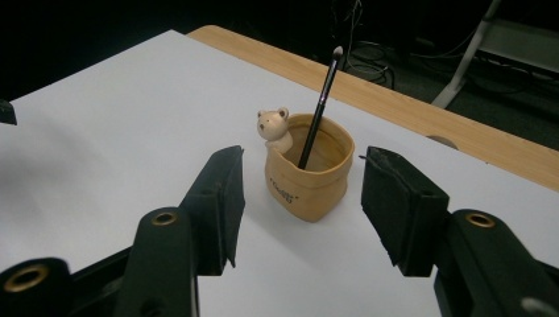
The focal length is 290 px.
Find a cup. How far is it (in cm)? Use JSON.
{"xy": [307, 189], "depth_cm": 24.3}
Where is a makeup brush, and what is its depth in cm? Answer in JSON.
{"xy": [338, 52], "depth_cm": 25.3}
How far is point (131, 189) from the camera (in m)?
0.322
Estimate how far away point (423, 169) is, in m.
0.325
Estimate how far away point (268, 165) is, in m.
0.275
